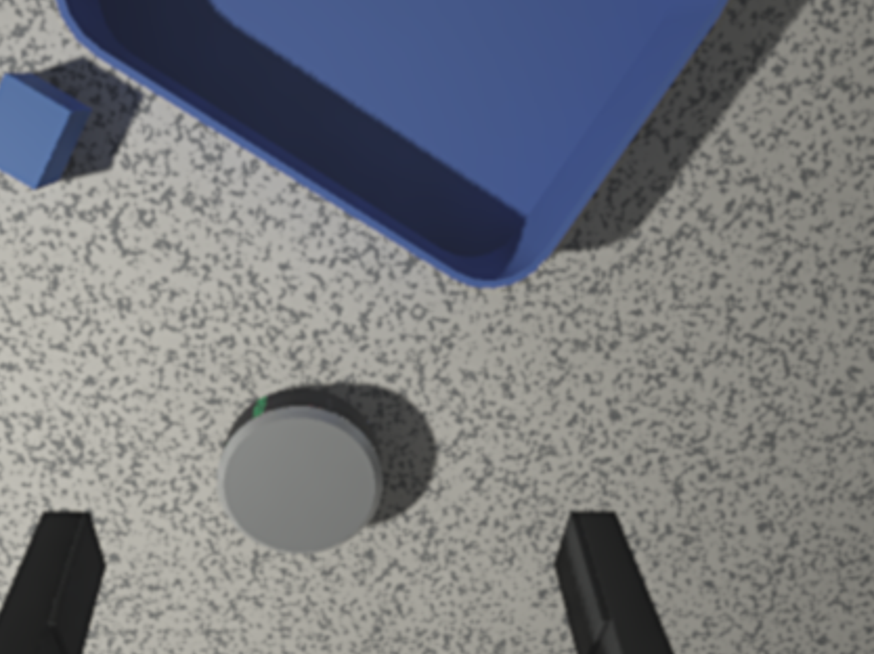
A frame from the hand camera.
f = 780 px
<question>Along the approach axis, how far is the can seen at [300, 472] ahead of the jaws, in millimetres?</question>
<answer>About 177 mm.</answer>
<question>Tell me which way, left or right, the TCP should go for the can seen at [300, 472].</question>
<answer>Left, I think.</answer>
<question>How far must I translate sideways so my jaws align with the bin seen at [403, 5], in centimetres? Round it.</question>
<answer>3 cm to the right, roughly.</answer>
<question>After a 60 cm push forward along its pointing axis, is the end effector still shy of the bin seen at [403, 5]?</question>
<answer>no</answer>
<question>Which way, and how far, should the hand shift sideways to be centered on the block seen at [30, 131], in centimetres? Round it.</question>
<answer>Close to 13 cm to the left.</answer>
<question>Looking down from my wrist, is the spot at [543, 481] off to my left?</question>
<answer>no</answer>
